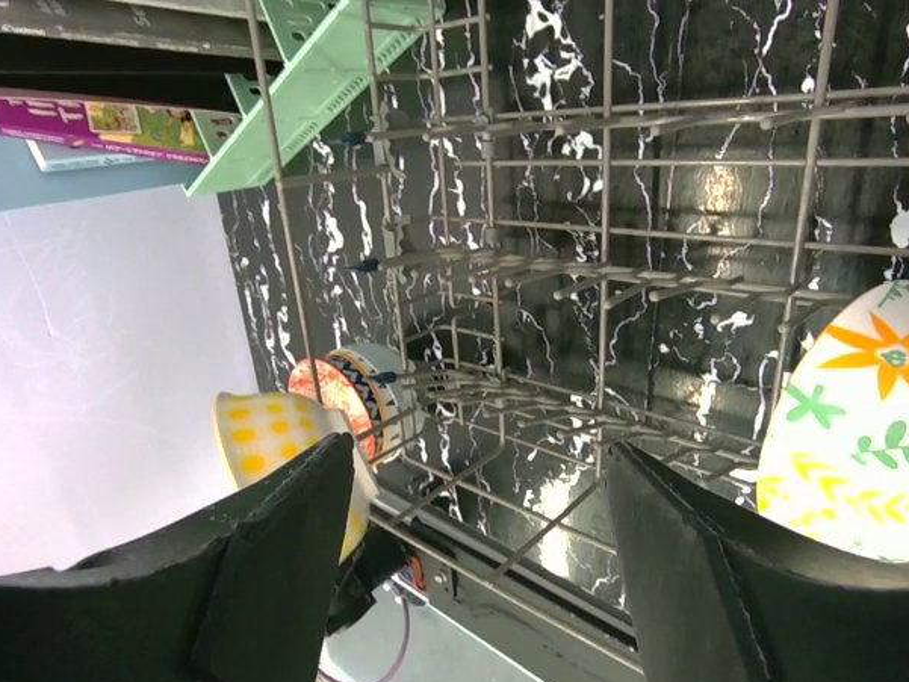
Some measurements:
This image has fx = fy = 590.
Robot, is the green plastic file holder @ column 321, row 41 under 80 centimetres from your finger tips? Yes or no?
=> Yes.
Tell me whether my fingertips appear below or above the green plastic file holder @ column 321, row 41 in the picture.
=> Below.
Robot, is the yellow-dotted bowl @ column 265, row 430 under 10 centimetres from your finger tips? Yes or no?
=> No.
